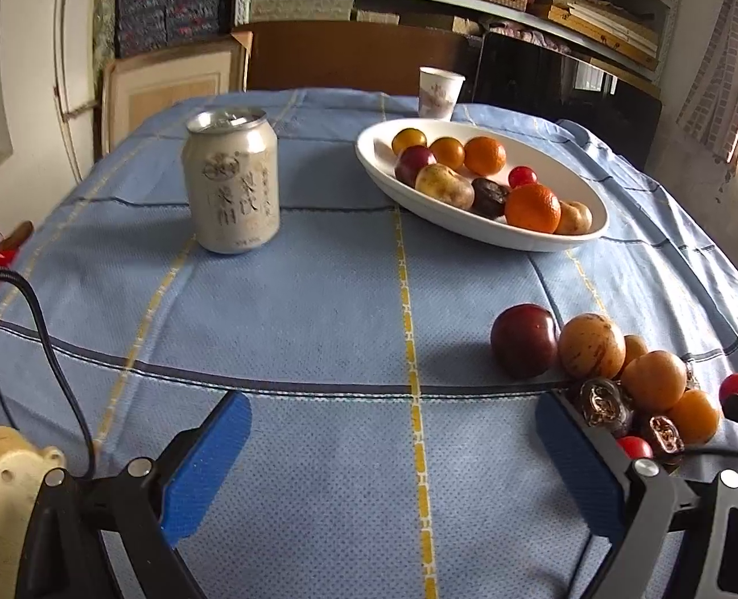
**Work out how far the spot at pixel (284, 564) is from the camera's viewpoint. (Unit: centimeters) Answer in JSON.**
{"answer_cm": 10.6}

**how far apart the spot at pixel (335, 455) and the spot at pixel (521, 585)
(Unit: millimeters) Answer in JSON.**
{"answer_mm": 102}

